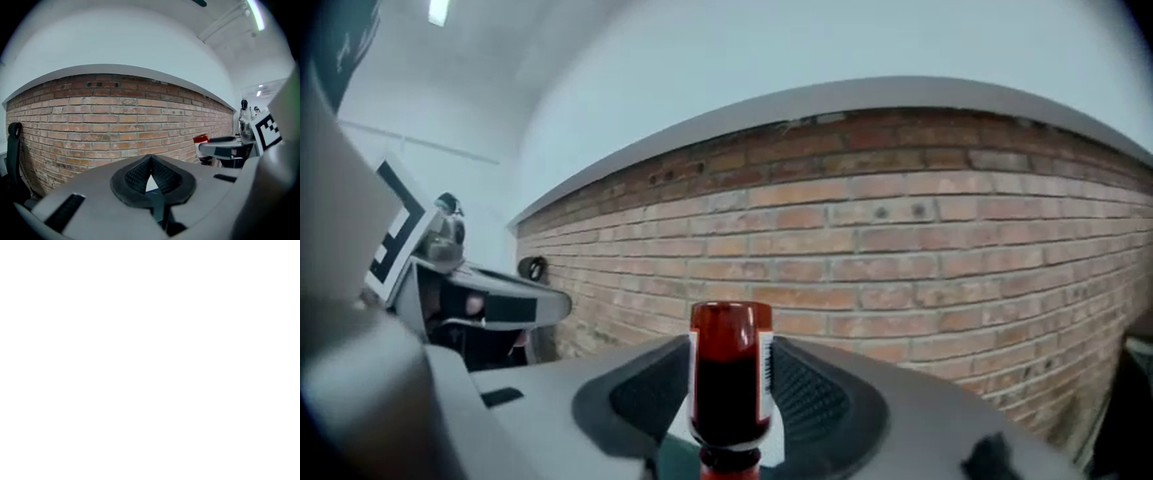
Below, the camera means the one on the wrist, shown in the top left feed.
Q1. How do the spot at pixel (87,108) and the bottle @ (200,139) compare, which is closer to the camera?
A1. Weighing the spot at pixel (87,108) against the bottle @ (200,139) for camera distance, the nearer is the bottle @ (200,139).

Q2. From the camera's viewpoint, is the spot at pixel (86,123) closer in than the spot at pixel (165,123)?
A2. Yes.

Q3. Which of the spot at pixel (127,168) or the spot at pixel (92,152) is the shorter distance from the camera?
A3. Between the spot at pixel (127,168) and the spot at pixel (92,152), the one closer to the camera is the spot at pixel (127,168).

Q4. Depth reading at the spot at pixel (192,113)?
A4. Measured from the camera, the spot at pixel (192,113) is 65.8 cm away.

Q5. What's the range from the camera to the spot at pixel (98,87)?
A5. The spot at pixel (98,87) appears at a camera distance of 38.6 cm.

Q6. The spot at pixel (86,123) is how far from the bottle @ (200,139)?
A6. As the crow flies, the bottle @ (200,139) to the spot at pixel (86,123) is 56.9 cm.

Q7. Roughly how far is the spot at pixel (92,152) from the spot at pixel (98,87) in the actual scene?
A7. The actual distance between the spot at pixel (92,152) and the spot at pixel (98,87) is close to 42.8 cm.

